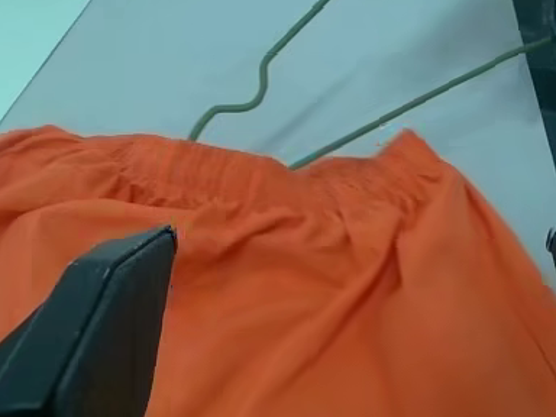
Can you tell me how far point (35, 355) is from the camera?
0.065 m

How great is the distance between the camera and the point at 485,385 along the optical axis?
0.804 feet

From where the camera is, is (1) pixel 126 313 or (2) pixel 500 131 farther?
(2) pixel 500 131

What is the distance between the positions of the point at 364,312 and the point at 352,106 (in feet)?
0.563

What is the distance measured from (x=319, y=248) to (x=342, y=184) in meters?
0.053

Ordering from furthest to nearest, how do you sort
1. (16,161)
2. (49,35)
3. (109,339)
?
(49,35)
(16,161)
(109,339)

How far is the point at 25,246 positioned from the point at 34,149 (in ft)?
0.271

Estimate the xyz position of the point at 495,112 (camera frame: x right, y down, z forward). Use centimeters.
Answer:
(14.5, -6.4, 37.3)

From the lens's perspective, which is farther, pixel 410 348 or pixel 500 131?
pixel 500 131

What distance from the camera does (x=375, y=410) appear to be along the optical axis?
246mm

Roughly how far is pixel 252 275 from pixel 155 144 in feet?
0.335

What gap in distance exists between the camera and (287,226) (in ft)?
0.983

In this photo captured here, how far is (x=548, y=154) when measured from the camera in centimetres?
34.2

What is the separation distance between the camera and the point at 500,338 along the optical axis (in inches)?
10.21

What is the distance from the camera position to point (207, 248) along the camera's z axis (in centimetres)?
28.6

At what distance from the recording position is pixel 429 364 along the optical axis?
253 mm

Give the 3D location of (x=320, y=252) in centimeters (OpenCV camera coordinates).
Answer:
(2.2, 2.3, 29.2)

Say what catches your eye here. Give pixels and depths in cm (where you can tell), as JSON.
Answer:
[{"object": "shorts", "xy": [283, 348], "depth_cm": 26.9}, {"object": "wire hanger", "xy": [339, 58]}]
